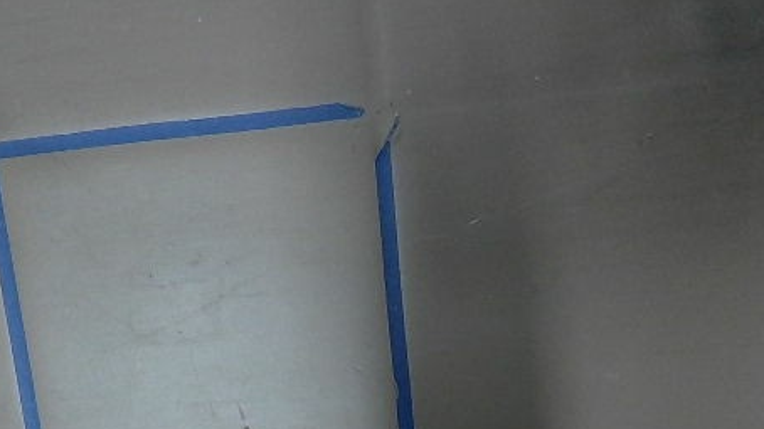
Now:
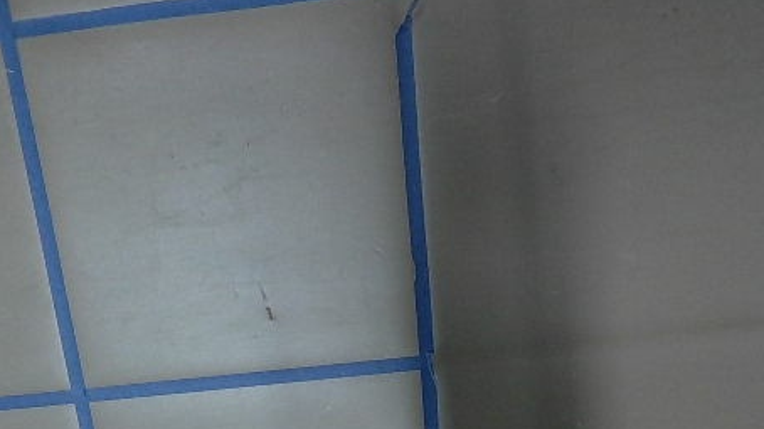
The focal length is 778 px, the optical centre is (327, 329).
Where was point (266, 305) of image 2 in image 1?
[245, 424]
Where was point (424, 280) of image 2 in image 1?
[407, 399]
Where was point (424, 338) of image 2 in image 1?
out of view
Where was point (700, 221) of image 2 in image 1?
[684, 341]
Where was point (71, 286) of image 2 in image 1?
[43, 405]
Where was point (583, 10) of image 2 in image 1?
[559, 137]
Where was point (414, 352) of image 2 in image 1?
out of view
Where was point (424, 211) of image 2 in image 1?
[406, 330]
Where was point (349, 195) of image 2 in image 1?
[329, 315]
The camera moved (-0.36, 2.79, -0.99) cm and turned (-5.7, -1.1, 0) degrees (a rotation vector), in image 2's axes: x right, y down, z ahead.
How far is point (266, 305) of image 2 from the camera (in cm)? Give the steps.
Same point in image 1: (245, 424)
Lens distortion: small
Corrected for the turn = (245, 424) rotated by (5.7, 1.1, 0) degrees = (261, 346)
Disparity in y = 346 - 305 = 41 px
Pixels from centre = 346 - 329 = 17 px
Depth = (focal length * move down - pixels from centre * move ahead) / disparity = (778 * 2.79 - 17 * (-0.99)) / 41 = (2170.62 - (-16.83)) / 41 = 2187.45 / 41 = 53.4 cm
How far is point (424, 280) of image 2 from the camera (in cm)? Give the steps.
Same point in image 1: (407, 399)
Lens distortion: small
Corrected for the turn = (407, 399) rotated by (5.7, 1.1, 0) degrees = (422, 321)
Disparity in y = 321 - 280 = 41 px
Pixels from centre = 321 - 329 = -8 px
Depth = (focal length * move down - pixels from centre * move ahead) / disparity = (778 * 2.79 - (-8) * (-0.99)) / 41 = (2170.62 - 7.92) / 41 = 2162.7 / 41 = 52.7 cm
